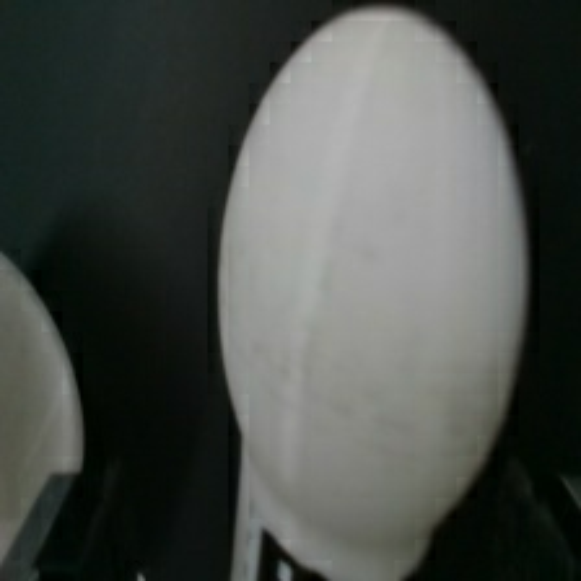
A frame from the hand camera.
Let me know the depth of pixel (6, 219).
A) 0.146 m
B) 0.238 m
A
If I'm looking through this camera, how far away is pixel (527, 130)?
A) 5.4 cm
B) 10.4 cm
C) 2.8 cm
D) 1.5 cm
B
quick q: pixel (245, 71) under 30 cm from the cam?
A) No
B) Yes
B
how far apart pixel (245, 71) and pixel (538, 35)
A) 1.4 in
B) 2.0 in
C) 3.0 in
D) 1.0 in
C
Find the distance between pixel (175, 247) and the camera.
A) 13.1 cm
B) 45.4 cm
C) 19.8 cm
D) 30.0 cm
A
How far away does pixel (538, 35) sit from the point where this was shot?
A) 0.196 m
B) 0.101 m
B
